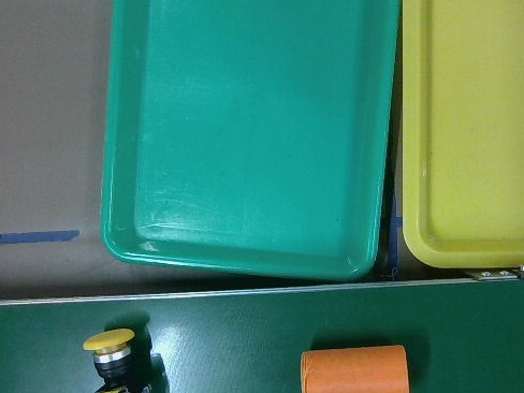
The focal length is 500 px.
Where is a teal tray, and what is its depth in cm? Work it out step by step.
Position in the image: (247, 116)
Opposite edges: (106, 122), (386, 139)
Apparent size = sqrt((386 - 106)^2 + (139 - 122)^2) = 281 px
Real size ≈ 25.1 cm
Distance = focal length * real size / apparent size = 500 * 25.1 / 281 = 44.7 cm
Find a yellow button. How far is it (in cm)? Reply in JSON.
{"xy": [112, 338], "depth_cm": 39.9}
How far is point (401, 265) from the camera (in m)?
0.471
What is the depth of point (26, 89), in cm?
47.3
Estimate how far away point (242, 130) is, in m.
0.465
